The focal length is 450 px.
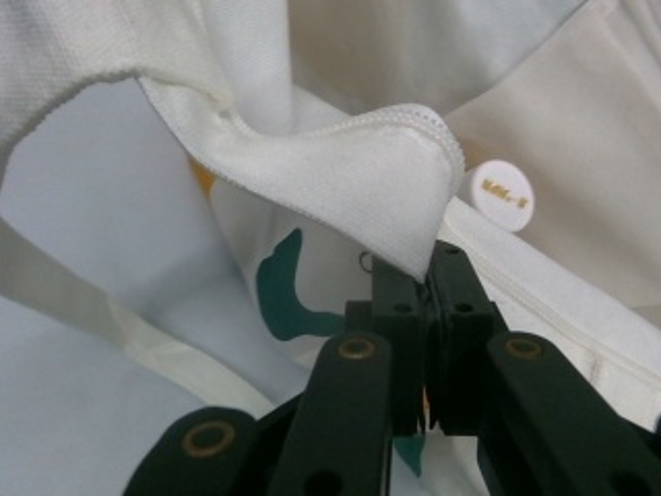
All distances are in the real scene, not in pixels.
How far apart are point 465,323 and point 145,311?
24.2 cm

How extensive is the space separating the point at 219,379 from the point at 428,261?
216 mm

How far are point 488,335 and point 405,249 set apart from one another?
2.5 cm

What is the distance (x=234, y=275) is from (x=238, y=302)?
18 mm

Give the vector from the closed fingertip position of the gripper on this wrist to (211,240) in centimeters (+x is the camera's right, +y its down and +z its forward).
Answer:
(-9.5, -1.2, 18.3)

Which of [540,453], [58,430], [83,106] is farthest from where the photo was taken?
[83,106]

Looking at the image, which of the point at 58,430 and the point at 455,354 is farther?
the point at 58,430

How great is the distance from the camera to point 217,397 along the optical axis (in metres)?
0.28

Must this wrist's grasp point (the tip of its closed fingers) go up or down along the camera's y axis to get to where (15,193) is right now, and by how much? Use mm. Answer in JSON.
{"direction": "up", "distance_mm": 39}

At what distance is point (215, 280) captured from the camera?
292mm

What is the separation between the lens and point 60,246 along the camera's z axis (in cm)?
27.1

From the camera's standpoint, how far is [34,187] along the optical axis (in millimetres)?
274

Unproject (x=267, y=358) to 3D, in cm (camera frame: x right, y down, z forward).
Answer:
(-3.9, 7.0, 29.0)

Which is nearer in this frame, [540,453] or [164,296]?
[540,453]

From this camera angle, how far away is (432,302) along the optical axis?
0.09 meters

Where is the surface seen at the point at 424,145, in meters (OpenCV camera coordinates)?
(0.018, -0.020, 0.087)

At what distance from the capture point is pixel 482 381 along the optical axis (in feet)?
0.24

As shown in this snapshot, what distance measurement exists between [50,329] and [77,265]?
0.123 feet

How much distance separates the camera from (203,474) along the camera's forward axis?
5.1cm

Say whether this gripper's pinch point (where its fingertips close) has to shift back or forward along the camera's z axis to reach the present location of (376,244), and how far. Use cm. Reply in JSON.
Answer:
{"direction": "back", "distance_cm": 2.3}

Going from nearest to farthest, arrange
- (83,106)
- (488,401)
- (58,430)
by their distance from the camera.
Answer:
1. (488,401)
2. (58,430)
3. (83,106)

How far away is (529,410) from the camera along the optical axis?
0.184ft

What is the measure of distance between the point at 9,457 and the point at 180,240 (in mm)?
141

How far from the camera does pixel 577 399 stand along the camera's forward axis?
5.7cm

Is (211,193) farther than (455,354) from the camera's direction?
Yes

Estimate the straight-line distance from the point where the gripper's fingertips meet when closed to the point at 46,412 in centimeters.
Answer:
23.8

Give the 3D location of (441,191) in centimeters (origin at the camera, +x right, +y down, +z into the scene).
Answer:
(2.3, -1.2, 9.0)
